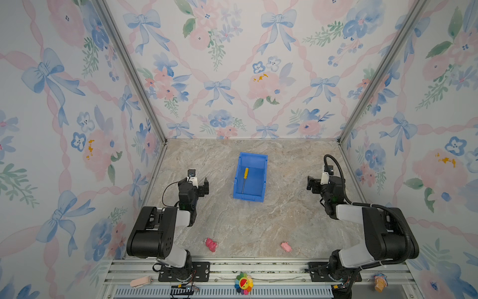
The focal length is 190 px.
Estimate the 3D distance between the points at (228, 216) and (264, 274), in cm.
28.8
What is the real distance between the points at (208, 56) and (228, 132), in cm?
46.5
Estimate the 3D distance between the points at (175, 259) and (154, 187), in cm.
52.0
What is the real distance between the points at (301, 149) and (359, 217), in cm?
66.2
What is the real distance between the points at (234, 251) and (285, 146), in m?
0.69
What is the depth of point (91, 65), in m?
0.66
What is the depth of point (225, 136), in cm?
124.9
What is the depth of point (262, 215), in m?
0.91
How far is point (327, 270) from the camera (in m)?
0.75
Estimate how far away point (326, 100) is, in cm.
103.7
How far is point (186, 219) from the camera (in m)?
0.66
